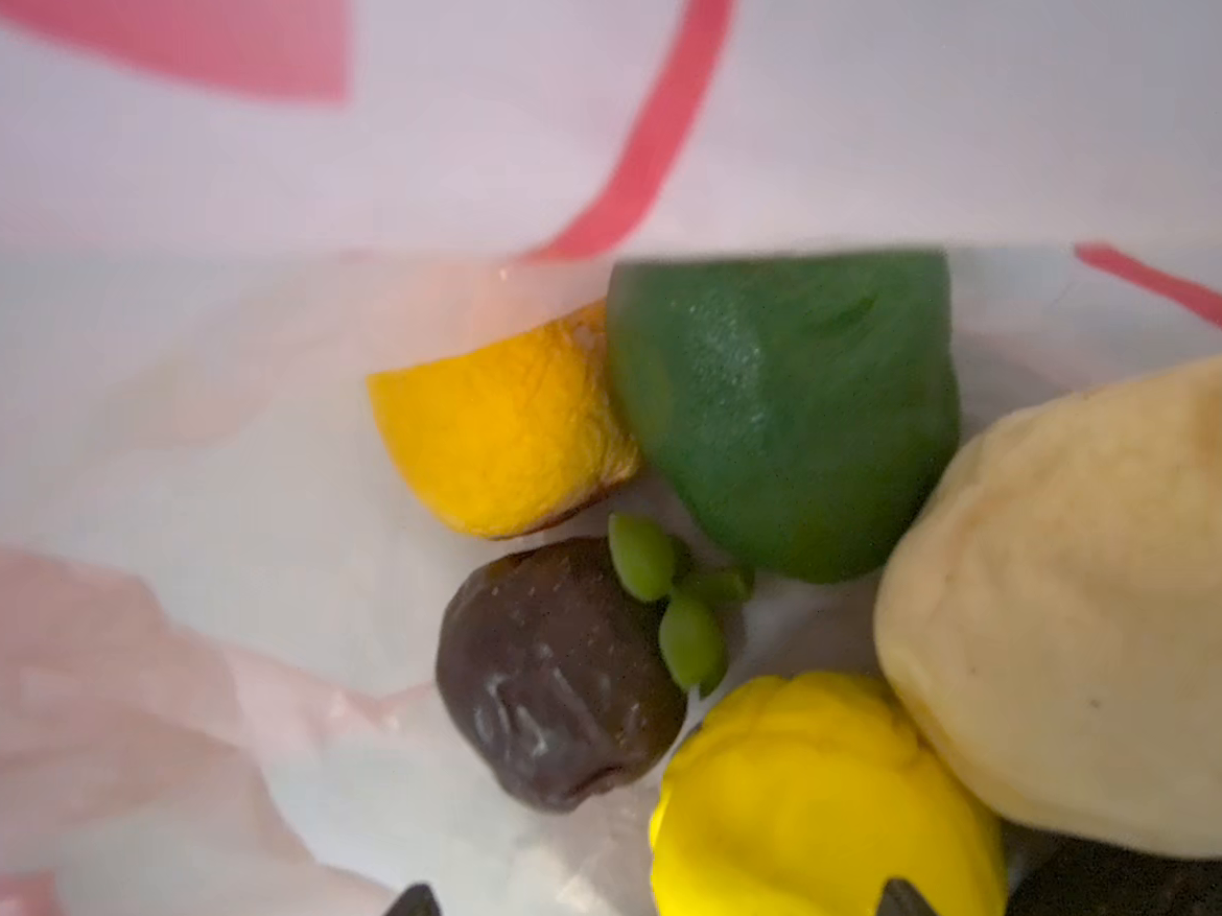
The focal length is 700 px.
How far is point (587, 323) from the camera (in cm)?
14.9
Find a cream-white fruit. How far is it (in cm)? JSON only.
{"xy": [1178, 573], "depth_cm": 9.5}
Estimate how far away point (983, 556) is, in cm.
10.8
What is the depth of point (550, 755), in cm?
13.9
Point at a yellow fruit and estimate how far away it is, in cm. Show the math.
Pixel: (502, 435)
Endpoints: (484, 347), (543, 526)
Span in pixels = √((543 - 484)² + (526 - 347)²) = 188 px
Actual span ≈ 3.7 cm
Distance = focal length × actual span / span in pixels = 700 × 3.7 / 188 = 13.8 cm
